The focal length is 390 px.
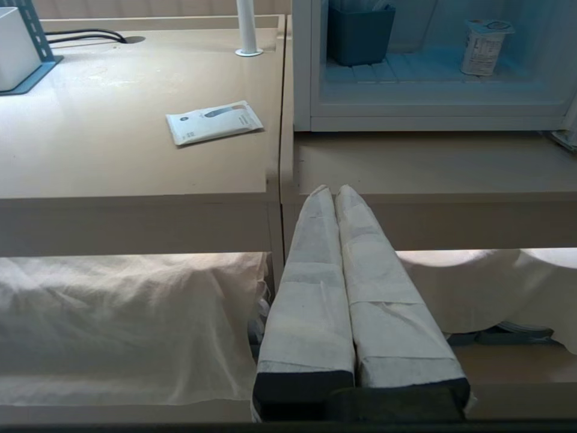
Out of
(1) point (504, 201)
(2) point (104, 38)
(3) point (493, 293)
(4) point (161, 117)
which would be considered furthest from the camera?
(2) point (104, 38)

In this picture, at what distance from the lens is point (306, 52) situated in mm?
459

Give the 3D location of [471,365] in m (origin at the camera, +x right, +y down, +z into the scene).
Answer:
(0.375, 0.306, 0.789)

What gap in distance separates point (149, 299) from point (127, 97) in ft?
1.181

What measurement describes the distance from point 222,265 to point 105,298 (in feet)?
0.762

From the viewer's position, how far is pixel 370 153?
1.652 feet

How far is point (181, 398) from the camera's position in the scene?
2.549ft

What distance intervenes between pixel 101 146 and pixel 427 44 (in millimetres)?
530

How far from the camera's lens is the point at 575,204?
17.82 inches

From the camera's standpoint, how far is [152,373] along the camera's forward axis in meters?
0.784

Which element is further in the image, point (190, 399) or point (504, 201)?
point (190, 399)

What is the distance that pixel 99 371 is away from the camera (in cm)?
79.5

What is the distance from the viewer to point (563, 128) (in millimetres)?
499

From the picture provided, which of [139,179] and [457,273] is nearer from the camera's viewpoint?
[139,179]

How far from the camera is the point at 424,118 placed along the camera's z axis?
0.508m

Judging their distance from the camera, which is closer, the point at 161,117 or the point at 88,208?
the point at 88,208

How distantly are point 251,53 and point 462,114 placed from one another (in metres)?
0.471

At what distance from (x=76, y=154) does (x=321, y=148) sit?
0.320 meters

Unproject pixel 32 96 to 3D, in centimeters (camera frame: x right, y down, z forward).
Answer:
(-42.8, -20.0, 67.3)

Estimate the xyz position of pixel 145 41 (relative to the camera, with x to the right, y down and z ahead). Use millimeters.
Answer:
(-321, -393, 902)

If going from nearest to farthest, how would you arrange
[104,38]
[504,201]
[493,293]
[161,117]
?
[504,201]
[161,117]
[493,293]
[104,38]

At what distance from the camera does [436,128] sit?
517mm

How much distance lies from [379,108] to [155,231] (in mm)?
319
